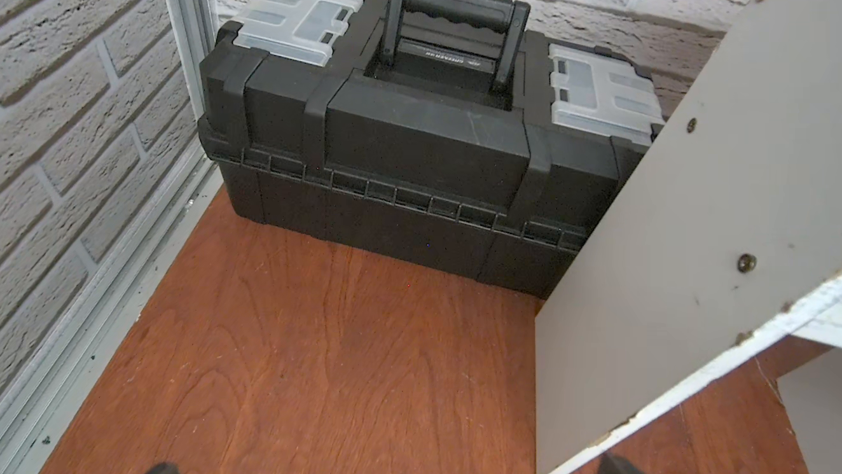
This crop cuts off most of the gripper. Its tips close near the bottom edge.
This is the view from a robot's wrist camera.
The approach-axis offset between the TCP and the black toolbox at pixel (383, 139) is 27.4 centimeters.
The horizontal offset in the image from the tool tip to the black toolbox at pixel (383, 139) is 0.9 centimeters to the left.
